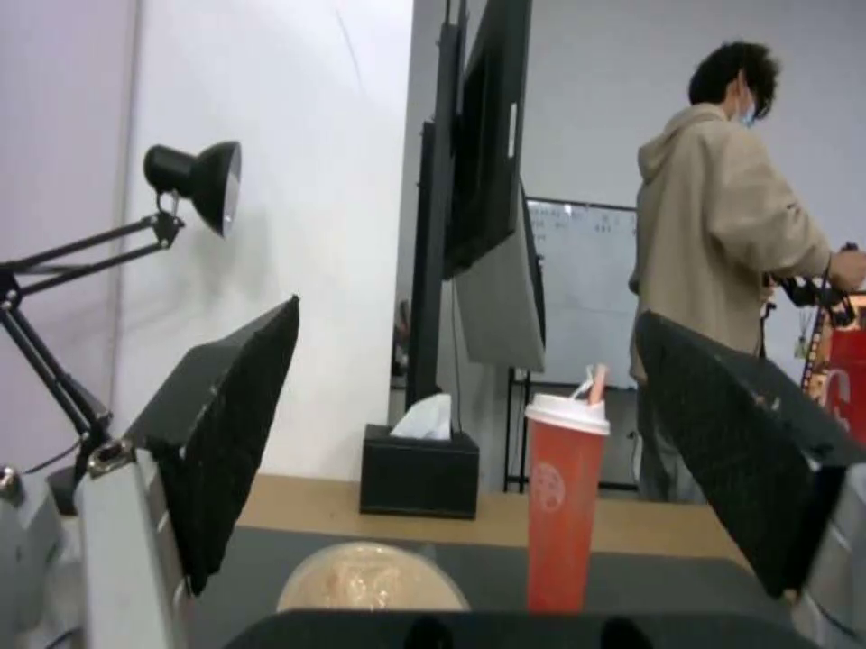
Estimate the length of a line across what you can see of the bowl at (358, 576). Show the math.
Actual size ~ 14.2 cm
Opposite edges: (289, 577), (448, 575)
Apparent size = sqrt((448 - 289)**2 + (577 - 575)**2) = 159 px
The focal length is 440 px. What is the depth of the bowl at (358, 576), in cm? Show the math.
Depth = focal length * actual size / apparent size = 440 * 14.2 / 159 = 39.3 cm
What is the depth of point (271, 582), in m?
0.503
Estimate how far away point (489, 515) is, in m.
0.757
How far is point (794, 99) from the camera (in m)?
3.090
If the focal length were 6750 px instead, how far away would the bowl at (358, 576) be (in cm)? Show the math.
Depth = focal length * actual size / apparent size = 6750 * 14.2 / 159 = 602.8 cm
